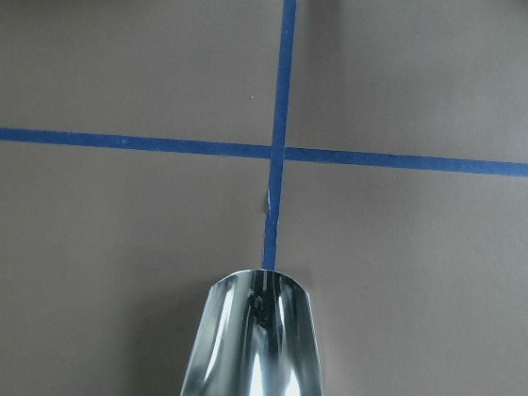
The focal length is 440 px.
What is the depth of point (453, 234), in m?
0.330
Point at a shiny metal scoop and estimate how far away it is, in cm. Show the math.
Location: (252, 387)
Endpoints: (190, 357), (317, 357)
Size in pixels = 317 - 190 = 127 px
Physical size ≈ 8.8 cm
Depth = focal length × physical size / size in pixels = 440 × 8.8 / 127 = 30.5 cm
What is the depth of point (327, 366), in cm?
32.5
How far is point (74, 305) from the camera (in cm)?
32.9
